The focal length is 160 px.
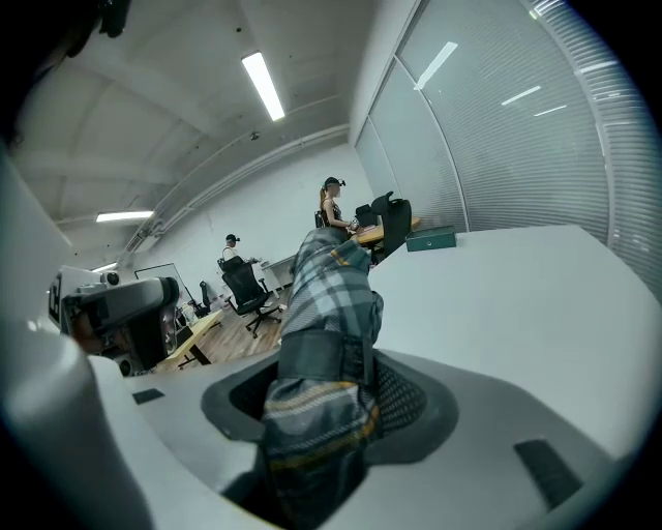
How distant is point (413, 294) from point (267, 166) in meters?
3.598

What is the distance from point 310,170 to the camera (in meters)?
2.867

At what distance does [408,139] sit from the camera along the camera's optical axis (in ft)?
4.194

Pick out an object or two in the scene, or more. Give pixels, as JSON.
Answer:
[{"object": "umbrella", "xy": [326, 280]}]

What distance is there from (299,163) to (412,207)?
239.2cm

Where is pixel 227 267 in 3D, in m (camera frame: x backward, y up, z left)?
(-2.107, 0.004, 1.581)

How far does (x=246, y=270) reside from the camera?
2.236 m

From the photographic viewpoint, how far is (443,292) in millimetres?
382

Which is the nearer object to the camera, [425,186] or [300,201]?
[425,186]

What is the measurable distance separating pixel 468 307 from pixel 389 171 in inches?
89.91

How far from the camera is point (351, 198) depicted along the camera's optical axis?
3.026 meters

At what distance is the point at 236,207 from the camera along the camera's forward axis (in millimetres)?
2968

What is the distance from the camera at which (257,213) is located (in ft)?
9.942

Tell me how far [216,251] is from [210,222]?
69.0cm

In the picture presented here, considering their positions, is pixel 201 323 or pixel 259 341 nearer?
pixel 201 323

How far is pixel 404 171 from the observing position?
5.339 feet

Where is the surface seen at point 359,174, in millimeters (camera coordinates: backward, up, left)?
(-2905, 1913, -565)
